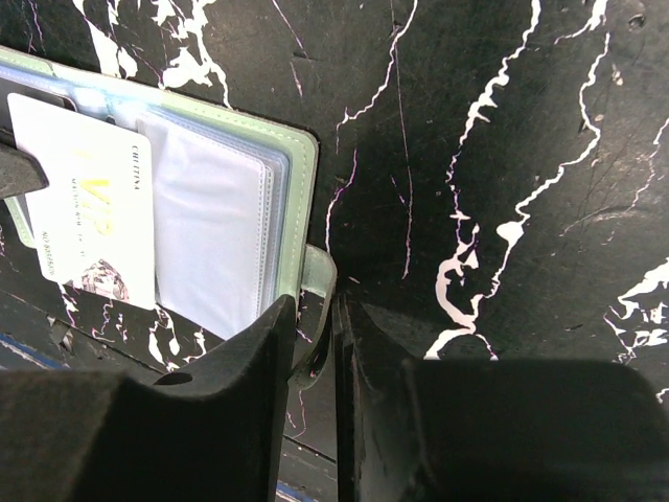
Question: Which is nearer to us in this shot, the spot at 501,109 or the spot at 646,357?
Answer: the spot at 501,109

Question: Which is nearer to us in this shot, the spot at 163,268 or the spot at 165,155?
Answer: the spot at 165,155

Question: Which is nearer to us in this shot, the spot at 283,147 or the spot at 351,272?
Answer: the spot at 283,147

Question: Give me the range from the camera to the spot at 355,42.
Answer: 4.2in

Question: Between the spot at 351,272 and the spot at 501,109, how far is it?
Answer: 2.9in

Question: What's the distance between the spot at 355,42 and the spot at 163,268?
Answer: 4.6in

Question: what is distance between the spot at 165,155 and the spot at 646,357
Answer: 6.7in

